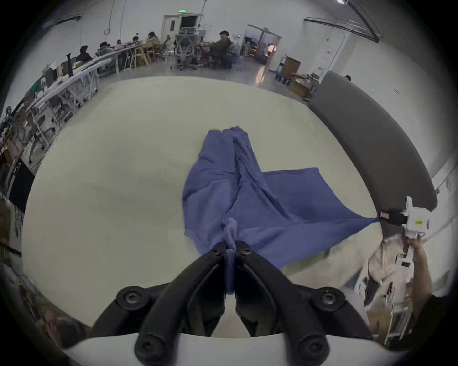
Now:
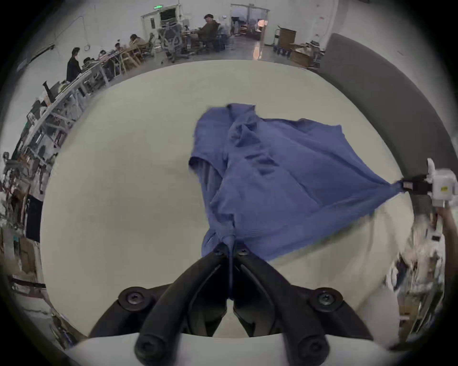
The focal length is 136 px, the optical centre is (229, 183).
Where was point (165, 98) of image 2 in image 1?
[174, 105]
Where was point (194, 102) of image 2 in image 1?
[197, 114]
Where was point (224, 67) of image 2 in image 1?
[227, 88]
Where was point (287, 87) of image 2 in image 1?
[275, 115]
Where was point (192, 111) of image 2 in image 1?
[194, 121]
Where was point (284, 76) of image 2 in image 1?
[276, 104]
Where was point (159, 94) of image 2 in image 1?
[169, 99]
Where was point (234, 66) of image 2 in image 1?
[235, 88]
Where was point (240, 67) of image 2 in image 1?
[240, 90]
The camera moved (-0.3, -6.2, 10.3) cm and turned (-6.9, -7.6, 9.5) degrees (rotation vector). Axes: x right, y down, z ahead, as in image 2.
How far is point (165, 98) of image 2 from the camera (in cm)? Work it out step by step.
Match in image 1: (174, 105)
Lens distortion: too large to triangulate
Estimated depth ≈ 43.7 cm
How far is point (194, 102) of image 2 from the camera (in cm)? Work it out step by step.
Match in image 1: (197, 114)
Lens distortion: too large to triangulate
Estimated depth ≈ 41.9 cm
